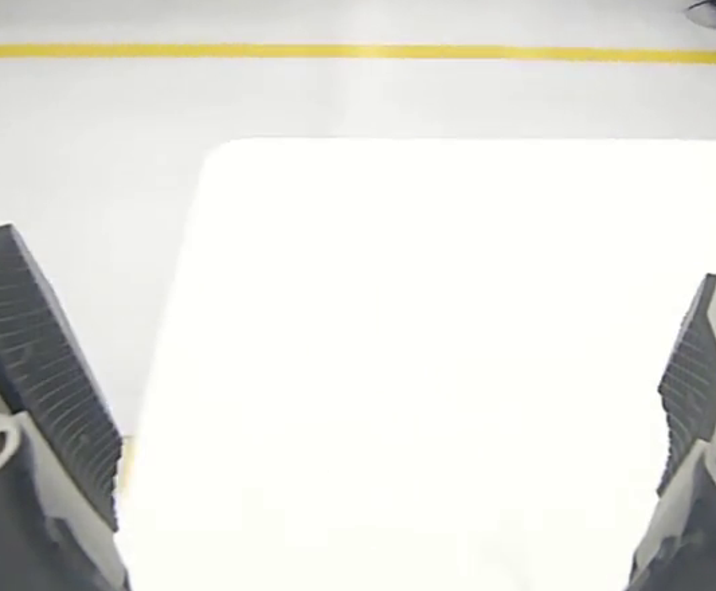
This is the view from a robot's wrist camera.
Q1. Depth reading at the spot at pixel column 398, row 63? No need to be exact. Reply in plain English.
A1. Roughly 2.1 meters.

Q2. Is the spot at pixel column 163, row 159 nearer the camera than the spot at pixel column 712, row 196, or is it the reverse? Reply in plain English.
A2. Closer: the spot at pixel column 712, row 196

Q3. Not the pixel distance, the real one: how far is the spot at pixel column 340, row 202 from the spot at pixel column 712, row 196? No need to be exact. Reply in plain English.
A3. Somewhere around 0.3 meters.

